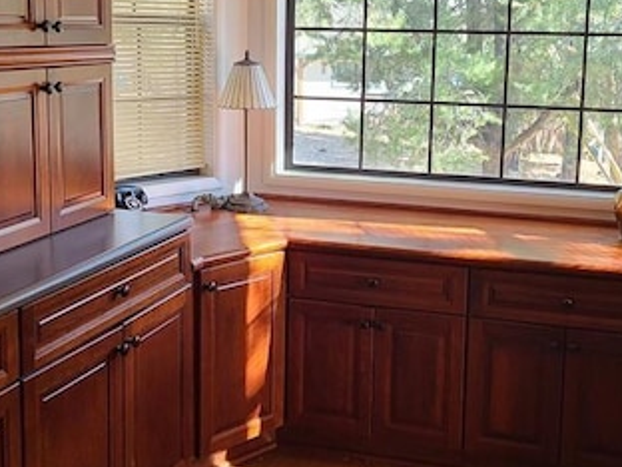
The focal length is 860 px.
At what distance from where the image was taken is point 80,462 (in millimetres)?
2238

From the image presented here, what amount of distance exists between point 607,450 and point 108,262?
5.56ft

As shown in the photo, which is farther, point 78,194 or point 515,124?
point 515,124

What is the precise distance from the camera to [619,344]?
274 cm

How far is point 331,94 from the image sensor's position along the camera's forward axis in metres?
3.58

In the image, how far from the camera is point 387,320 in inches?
116

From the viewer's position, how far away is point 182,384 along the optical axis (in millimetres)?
2731

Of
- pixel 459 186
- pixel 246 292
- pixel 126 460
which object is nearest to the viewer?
pixel 126 460

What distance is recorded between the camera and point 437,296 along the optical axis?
2881 mm

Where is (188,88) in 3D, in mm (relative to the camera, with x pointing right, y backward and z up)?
(-493, -3438, 583)

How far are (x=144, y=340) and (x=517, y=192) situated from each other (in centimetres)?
161

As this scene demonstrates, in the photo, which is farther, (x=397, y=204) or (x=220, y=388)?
(x=397, y=204)

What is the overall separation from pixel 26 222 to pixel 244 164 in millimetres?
1457

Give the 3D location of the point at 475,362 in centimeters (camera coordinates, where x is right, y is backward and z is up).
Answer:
(54, -289, -42)

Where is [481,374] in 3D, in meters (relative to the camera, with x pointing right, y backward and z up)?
(0.56, -2.89, -0.46)

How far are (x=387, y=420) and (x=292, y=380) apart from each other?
36 cm

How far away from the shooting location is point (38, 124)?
228cm

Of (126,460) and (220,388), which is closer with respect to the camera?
(126,460)

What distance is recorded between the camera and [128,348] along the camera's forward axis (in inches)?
93.4

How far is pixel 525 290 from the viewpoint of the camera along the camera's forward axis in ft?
9.16

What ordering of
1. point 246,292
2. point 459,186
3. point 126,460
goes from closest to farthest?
1. point 126,460
2. point 246,292
3. point 459,186

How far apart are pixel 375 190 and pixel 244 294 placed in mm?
887

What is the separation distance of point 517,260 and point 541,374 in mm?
382
